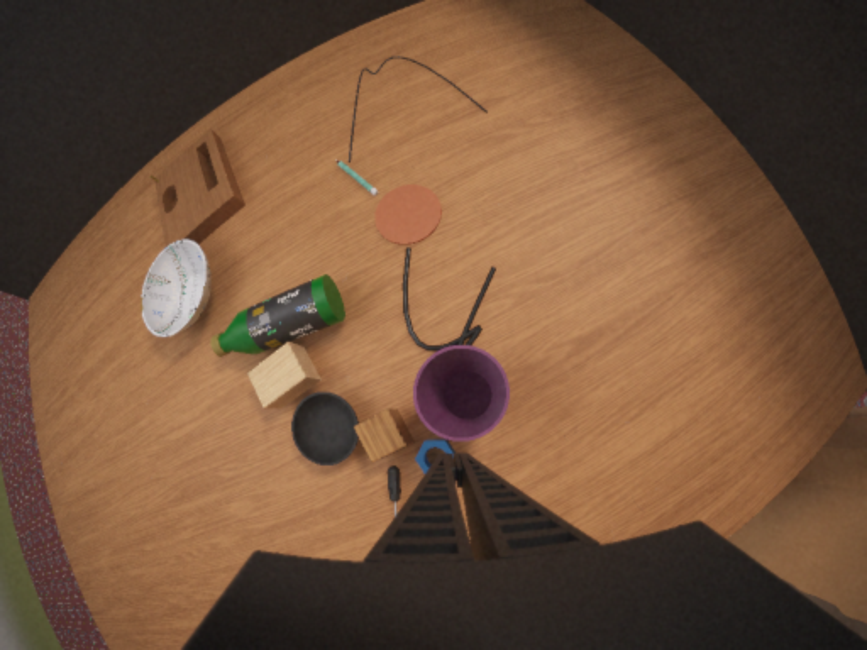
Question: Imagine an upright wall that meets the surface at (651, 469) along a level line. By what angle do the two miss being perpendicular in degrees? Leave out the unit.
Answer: 0

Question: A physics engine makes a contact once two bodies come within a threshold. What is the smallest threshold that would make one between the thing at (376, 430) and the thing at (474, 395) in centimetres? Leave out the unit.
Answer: 4

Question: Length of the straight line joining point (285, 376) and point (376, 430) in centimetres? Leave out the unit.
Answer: 13

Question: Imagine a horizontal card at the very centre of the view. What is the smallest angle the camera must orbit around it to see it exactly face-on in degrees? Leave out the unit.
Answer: 15

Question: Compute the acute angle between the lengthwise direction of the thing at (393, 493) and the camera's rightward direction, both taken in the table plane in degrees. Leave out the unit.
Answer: 87

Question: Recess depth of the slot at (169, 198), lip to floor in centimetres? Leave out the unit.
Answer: 3

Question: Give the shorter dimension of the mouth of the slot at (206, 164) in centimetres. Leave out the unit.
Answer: 2

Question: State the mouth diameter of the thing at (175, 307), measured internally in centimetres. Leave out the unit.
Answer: 14

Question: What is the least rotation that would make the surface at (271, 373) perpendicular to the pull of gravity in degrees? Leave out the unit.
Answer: 0

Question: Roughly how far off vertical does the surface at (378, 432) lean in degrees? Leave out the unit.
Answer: 90

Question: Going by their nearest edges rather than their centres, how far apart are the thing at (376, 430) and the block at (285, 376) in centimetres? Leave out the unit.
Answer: 8

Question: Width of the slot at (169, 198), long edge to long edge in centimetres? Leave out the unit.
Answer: 3

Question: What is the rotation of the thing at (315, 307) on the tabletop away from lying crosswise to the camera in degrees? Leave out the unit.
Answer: 18

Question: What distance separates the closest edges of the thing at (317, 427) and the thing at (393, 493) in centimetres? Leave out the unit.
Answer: 4

